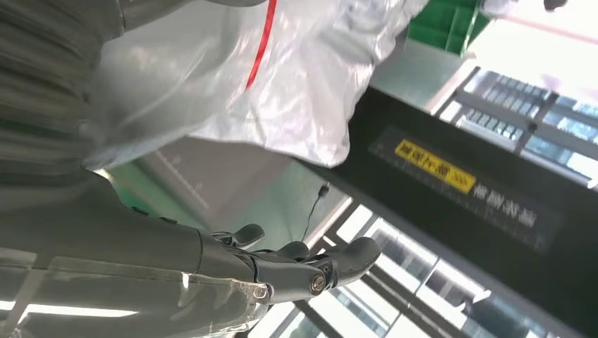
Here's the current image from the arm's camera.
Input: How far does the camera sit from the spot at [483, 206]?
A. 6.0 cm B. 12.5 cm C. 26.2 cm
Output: C
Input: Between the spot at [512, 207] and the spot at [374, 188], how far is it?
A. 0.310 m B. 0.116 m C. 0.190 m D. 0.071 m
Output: B
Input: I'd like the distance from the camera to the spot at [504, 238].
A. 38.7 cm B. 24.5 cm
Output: B
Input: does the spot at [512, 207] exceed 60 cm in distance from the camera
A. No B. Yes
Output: A
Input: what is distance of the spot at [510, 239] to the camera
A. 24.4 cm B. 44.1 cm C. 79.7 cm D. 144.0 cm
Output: A
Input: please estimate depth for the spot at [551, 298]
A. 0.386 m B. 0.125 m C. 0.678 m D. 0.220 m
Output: D
